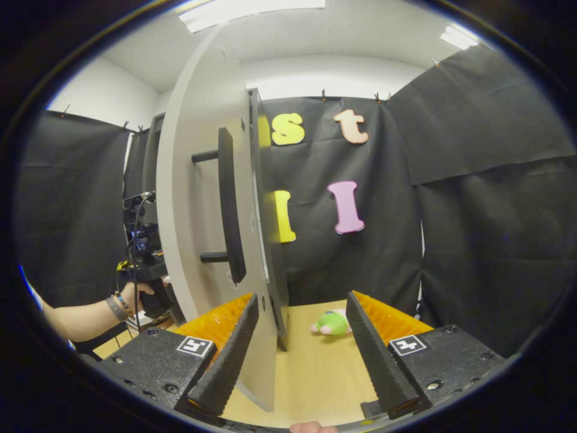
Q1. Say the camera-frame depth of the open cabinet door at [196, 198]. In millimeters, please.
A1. 141 millimeters, roughly.

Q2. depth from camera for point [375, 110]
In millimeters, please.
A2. It's roughly 911 millimeters from the lens.

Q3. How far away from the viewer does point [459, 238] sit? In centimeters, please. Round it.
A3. Close to 62 centimeters.

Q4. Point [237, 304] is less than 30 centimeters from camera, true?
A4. Yes.

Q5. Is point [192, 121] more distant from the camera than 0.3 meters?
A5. No.

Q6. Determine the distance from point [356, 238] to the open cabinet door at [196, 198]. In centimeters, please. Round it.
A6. Around 90 centimeters.

